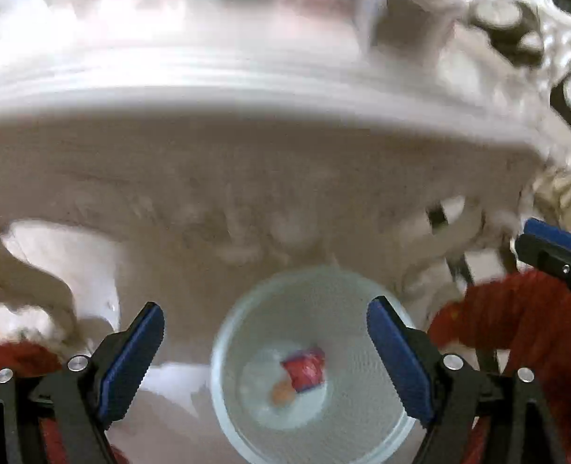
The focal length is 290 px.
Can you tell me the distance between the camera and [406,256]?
1.822 feet

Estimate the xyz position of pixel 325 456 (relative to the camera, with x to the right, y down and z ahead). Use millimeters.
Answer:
(52, 260, 260)

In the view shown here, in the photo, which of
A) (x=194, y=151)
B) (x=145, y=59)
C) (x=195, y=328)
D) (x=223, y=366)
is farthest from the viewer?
(x=195, y=328)

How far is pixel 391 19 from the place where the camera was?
0.109 meters

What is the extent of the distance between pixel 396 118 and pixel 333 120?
0.106ft

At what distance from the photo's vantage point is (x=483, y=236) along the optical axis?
390mm

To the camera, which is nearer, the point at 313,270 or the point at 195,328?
the point at 313,270

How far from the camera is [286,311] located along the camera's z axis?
14.92 inches

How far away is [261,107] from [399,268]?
557mm

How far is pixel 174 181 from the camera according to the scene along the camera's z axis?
0.571ft

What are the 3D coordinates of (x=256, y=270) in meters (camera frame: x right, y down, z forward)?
(-0.058, 0.077, 0.575)

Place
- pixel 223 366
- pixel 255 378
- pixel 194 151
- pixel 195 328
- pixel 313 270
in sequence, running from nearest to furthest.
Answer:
pixel 194 151 < pixel 223 366 < pixel 313 270 < pixel 255 378 < pixel 195 328

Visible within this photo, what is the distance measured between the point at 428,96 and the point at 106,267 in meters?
0.583

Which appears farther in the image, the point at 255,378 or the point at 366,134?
the point at 255,378

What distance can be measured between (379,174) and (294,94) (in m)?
0.127

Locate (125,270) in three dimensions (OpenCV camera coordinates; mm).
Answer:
(-312, 77, 502)

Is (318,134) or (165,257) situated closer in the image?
(318,134)

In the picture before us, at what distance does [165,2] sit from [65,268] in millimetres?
550

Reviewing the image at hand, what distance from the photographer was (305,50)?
0.107 m

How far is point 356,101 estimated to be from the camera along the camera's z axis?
113 millimetres

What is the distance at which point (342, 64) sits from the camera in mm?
111

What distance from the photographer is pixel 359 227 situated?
0.924ft

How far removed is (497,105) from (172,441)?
24.26 inches
